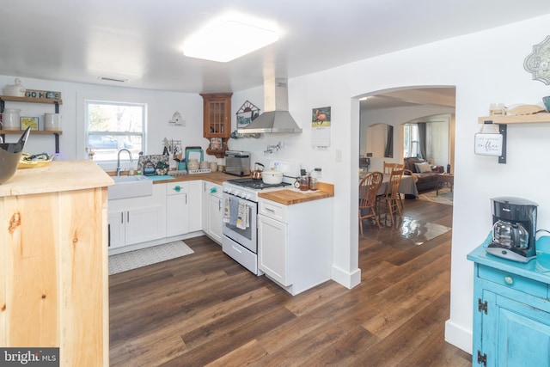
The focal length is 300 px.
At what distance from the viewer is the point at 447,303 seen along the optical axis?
275cm

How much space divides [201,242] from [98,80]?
2.49 meters

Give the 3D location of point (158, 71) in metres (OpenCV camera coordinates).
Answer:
(-1.26, -1.21, 3.26)

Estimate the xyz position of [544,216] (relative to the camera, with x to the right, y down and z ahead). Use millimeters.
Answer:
(1568, 190, 1748)

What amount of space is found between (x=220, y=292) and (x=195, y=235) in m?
1.76

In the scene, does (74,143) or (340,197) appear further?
(74,143)

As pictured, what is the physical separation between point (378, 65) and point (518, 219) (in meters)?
1.63

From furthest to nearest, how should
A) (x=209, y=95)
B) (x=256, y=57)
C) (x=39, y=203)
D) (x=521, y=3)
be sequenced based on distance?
1. (x=209, y=95)
2. (x=256, y=57)
3. (x=521, y=3)
4. (x=39, y=203)

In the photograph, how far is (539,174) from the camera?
5.78 ft

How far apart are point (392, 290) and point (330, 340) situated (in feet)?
3.52

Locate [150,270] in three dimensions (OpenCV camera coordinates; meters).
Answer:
(-1.42, 0.99, 3.43)

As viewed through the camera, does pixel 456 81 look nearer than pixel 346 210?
Yes

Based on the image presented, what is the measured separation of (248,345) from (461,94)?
7.66 feet

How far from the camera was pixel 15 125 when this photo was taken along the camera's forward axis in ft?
11.5

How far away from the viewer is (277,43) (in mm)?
2287

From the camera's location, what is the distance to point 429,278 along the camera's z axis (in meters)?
3.24

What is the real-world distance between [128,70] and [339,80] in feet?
7.22

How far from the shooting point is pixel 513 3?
1.56 metres

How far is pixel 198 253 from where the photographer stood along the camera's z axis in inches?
154

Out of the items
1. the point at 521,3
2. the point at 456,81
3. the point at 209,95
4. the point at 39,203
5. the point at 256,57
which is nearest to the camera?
the point at 39,203

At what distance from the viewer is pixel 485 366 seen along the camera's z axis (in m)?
1.67

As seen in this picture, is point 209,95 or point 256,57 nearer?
point 256,57

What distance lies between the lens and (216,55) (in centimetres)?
245
